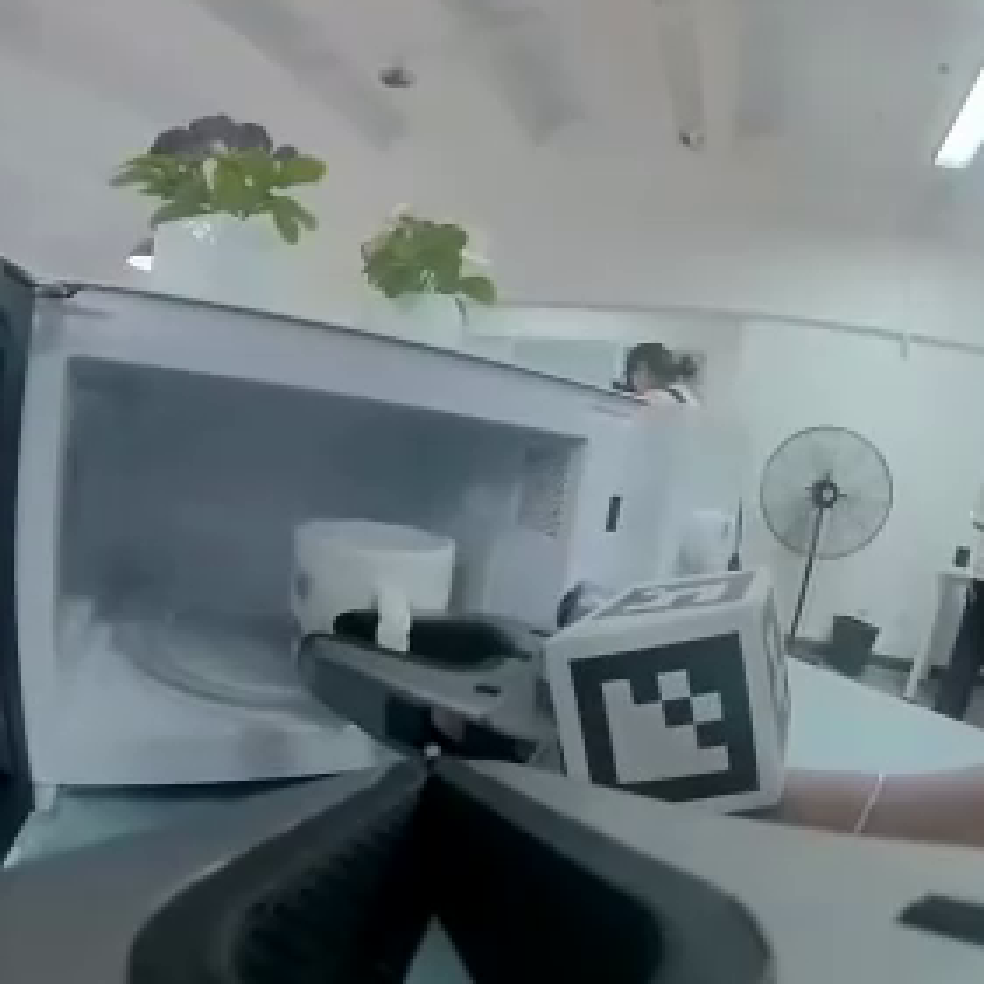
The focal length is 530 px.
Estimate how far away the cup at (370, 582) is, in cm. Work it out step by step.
Real span ≈ 9.2 cm
Endpoints: (291, 572), (450, 594)
Span in the image = √((450 − 291)² + (594 − 572)²) = 161 px
Distance from the camera = focal length × real span ÷ span in the image = 530 × 9.2 ÷ 161 = 30.3 cm
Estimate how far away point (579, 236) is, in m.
3.702
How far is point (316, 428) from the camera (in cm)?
48.8
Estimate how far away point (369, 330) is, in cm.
24.1
